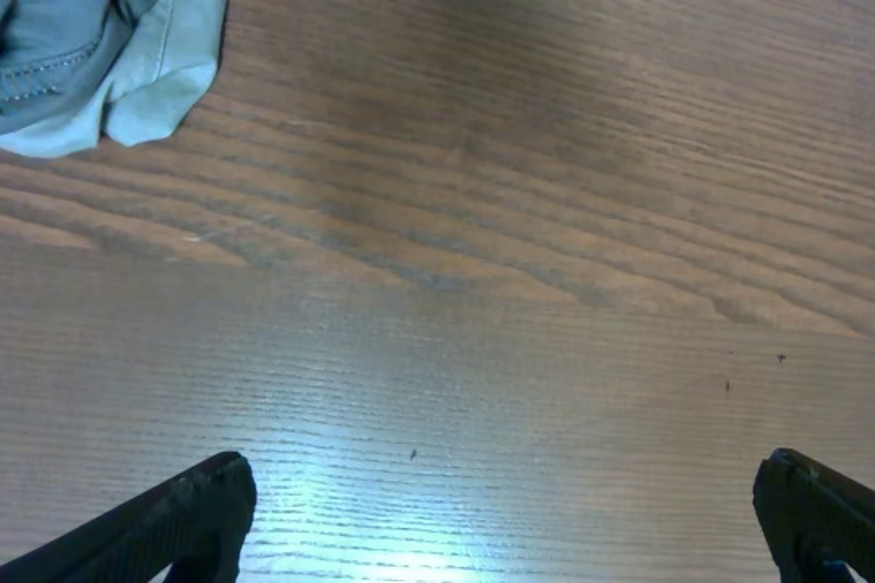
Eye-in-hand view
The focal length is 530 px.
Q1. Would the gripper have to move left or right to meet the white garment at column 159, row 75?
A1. left

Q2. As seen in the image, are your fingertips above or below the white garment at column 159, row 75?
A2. Below.

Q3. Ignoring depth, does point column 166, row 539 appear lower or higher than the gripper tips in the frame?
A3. Lower.

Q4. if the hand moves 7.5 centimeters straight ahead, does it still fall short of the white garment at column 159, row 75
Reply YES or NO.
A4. YES.

